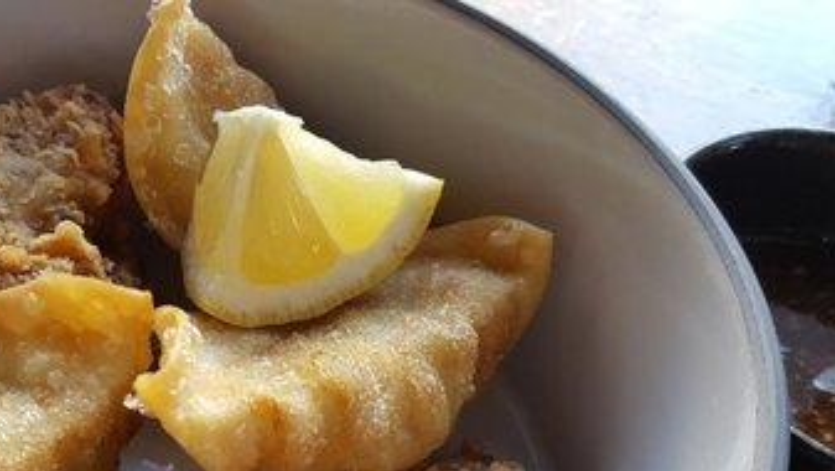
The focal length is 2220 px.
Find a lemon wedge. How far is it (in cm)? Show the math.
Location: (296, 221)
Edges: (187, 239), (437, 197)
Size in the image = sqrt((437 - 187)^2 + (239 - 197)^2) = 254 px
Real size: about 4.5 cm
Distance from the camera = focal length * real size / size in the image = 2220 * 4.5 / 254 = 39.3 cm
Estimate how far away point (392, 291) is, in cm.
40.4
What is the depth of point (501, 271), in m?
0.41
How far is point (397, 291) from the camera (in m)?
0.40
